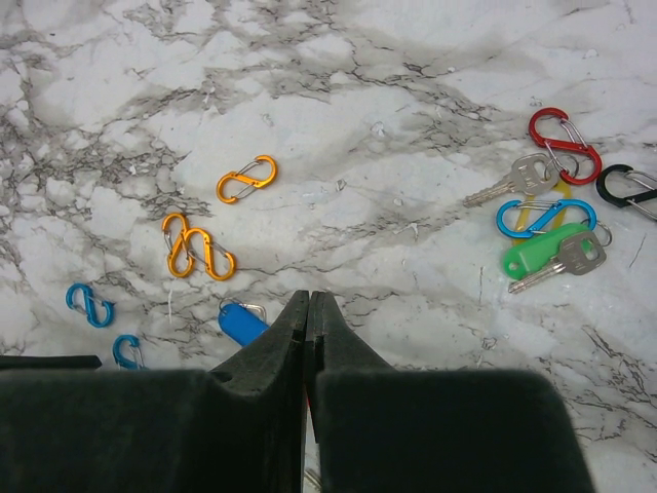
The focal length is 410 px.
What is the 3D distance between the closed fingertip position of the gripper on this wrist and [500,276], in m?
0.140

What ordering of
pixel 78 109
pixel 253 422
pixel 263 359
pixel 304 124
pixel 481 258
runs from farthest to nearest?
pixel 78 109, pixel 304 124, pixel 481 258, pixel 263 359, pixel 253 422

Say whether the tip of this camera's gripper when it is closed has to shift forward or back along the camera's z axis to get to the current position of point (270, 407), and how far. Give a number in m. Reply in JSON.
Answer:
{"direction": "back", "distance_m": 0.103}

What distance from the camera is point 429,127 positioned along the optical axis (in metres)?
0.263

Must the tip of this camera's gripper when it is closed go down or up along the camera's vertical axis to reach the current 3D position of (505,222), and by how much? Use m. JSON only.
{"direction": "up", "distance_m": 0.034}

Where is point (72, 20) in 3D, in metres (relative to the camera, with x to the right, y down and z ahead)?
(-0.249, -0.220, 0.385)

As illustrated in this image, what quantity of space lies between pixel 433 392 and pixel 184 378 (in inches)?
0.82

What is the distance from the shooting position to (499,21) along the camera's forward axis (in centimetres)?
25.7

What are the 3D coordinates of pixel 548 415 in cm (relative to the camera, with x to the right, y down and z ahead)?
(1.7, 1.3, 3.2)

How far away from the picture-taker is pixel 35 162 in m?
0.377

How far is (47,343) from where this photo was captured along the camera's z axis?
344 mm

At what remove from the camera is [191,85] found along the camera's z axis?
32.9cm

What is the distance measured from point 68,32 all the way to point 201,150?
0.211 metres

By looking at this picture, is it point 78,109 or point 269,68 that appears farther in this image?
point 78,109

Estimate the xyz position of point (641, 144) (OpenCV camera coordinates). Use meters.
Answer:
(0.174, -0.058, 0.224)

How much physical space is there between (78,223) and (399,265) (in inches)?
11.09

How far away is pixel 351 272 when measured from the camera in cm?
26.7

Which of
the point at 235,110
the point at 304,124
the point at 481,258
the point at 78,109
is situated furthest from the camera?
the point at 78,109

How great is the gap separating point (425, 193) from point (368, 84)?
0.089 m

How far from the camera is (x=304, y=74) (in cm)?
29.7

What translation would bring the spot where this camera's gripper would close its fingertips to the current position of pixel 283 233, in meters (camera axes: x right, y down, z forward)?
(-0.026, -0.029, 0.137)

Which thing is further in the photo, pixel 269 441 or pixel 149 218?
pixel 149 218

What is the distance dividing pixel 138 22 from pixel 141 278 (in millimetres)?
231

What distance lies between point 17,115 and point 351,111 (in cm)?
34.3

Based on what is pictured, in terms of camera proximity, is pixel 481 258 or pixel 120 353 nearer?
pixel 481 258

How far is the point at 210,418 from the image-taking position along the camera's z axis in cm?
3.3

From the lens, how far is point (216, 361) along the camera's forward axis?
0.291 meters
